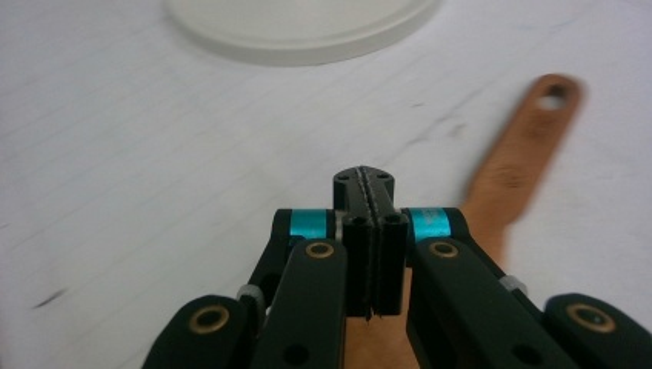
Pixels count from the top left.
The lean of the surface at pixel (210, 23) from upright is 90°.
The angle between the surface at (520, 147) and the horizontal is 7°.
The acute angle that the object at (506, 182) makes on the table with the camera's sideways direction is 53°.
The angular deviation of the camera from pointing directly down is 33°.
